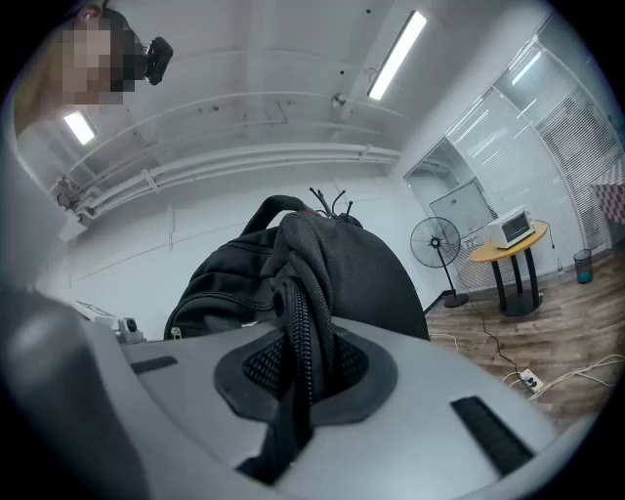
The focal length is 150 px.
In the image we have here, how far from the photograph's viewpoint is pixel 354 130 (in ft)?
6.645

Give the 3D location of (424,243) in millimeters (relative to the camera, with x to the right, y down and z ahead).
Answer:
(1708, -58, 1963)

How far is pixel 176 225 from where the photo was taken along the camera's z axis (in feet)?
4.933

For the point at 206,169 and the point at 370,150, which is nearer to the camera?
the point at 206,169

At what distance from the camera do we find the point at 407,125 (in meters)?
1.806

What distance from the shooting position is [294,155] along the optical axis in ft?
5.475

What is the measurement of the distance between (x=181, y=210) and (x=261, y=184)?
1180 mm

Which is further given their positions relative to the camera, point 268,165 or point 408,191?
point 408,191

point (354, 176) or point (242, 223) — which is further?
point (354, 176)

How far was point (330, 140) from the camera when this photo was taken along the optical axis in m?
2.426

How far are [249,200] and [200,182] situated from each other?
869mm

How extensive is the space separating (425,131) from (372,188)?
4.312 feet

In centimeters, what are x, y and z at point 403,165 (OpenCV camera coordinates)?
(161.7, -146.5, 220.1)

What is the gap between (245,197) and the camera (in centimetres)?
183.6

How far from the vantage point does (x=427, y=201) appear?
2309mm

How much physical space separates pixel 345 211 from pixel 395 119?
2.023m

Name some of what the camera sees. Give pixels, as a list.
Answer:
- bag (327, 259)

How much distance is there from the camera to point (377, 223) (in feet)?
7.082
